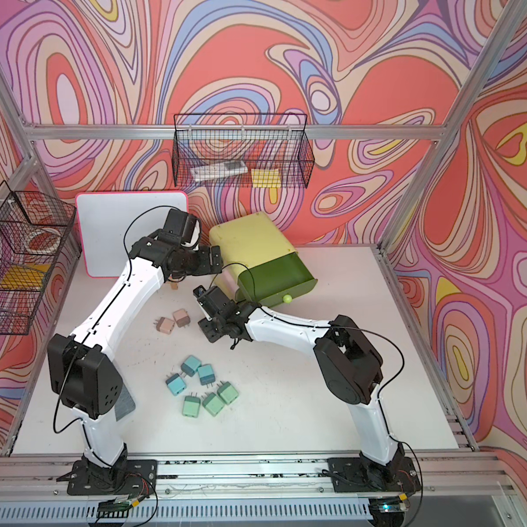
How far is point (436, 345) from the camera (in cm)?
98.2
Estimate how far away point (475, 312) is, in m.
0.82
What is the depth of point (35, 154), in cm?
94.1
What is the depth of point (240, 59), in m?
0.80
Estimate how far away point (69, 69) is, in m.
0.81
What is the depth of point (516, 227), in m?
0.71
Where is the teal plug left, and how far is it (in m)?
(175, 382), 0.876 m
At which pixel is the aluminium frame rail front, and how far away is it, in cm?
(33, 475), 76.5 cm
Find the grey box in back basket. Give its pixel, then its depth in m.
(228, 167), 0.899 m
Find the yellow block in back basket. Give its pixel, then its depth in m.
(273, 175), 0.919 m
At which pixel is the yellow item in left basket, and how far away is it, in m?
(15, 277), 0.727 m
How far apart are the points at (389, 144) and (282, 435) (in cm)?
88.3
